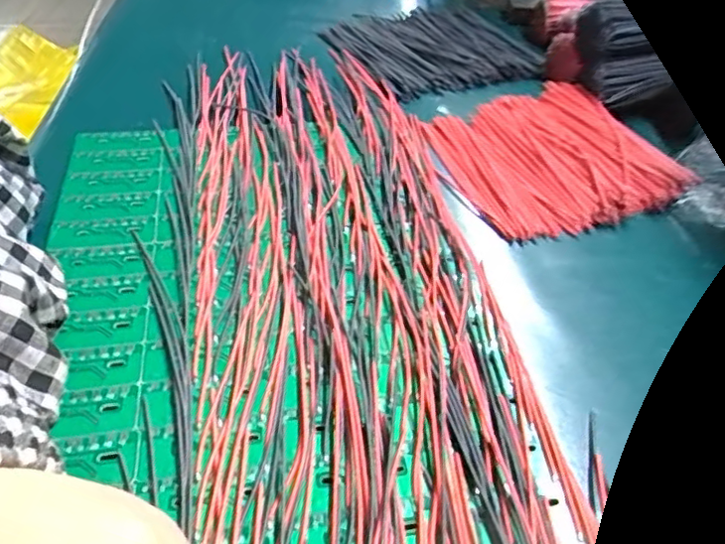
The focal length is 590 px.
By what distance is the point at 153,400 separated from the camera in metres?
0.22

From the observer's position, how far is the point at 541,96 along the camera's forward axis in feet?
1.24

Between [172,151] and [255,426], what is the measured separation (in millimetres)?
183

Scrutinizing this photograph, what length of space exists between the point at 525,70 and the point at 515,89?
0.03m

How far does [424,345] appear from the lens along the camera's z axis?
24.0 centimetres

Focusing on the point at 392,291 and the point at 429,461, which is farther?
the point at 392,291

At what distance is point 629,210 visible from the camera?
1.014 feet

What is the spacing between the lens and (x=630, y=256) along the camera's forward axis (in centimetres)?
29.2

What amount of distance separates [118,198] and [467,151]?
0.634 feet

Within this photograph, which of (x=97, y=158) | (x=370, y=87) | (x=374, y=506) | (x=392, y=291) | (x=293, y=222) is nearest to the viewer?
(x=374, y=506)

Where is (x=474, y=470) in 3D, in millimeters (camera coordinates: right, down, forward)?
(38, 67, 201)

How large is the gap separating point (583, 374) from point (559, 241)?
0.08 meters

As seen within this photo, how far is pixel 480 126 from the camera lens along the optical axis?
0.36 m

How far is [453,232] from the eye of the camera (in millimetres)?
288

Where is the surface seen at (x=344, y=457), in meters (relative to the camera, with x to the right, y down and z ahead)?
(-0.006, 0.064, 0.205)

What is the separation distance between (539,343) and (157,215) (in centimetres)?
19.1

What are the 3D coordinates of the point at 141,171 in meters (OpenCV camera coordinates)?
(-0.118, -0.054, 0.318)

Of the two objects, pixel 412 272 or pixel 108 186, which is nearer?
pixel 412 272

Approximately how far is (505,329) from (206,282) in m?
0.13

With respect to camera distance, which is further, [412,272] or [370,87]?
[370,87]

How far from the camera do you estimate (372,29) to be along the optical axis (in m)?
0.46

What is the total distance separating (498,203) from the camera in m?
0.31

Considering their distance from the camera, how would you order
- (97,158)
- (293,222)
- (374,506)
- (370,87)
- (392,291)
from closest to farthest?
(374,506) < (392,291) < (293,222) < (97,158) < (370,87)
